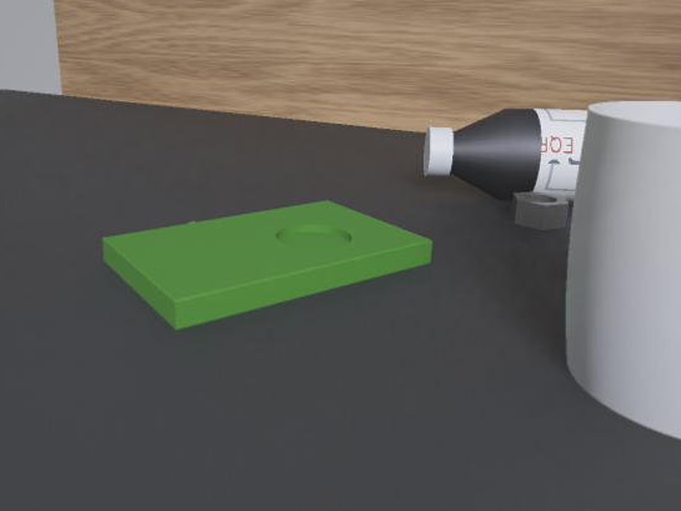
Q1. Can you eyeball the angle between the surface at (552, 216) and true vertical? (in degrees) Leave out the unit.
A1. 0

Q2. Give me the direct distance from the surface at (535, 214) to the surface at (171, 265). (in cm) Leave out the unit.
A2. 19.6

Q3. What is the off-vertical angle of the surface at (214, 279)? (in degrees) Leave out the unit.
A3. 90

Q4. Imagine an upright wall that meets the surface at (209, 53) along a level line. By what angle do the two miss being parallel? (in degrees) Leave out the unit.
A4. 0

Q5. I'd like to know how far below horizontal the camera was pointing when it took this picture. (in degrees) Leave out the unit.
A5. 20

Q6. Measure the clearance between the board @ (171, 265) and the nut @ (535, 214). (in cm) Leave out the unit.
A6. 8.2

